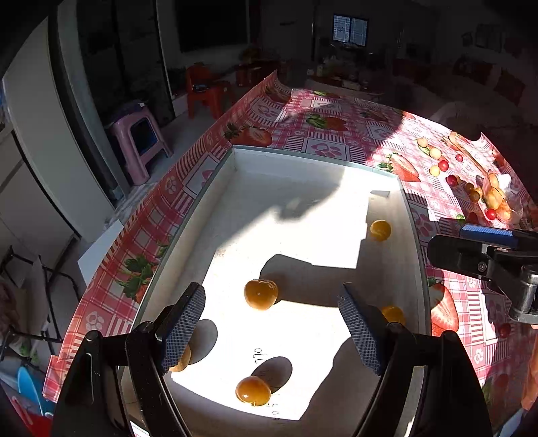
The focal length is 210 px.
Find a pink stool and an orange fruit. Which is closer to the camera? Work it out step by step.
Pink stool: pixel (139, 126), depth: about 100.2 cm
Orange fruit: pixel (260, 293), depth: about 14.3 cm
Depths: 14.3 < 100.2
Closer to the camera: orange fruit
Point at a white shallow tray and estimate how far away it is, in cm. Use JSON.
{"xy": [290, 219], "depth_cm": 21.1}
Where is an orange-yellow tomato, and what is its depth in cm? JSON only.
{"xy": [380, 228], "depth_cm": 18.9}
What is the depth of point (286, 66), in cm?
251.4
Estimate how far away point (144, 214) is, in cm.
16.3
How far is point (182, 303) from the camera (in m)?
0.09
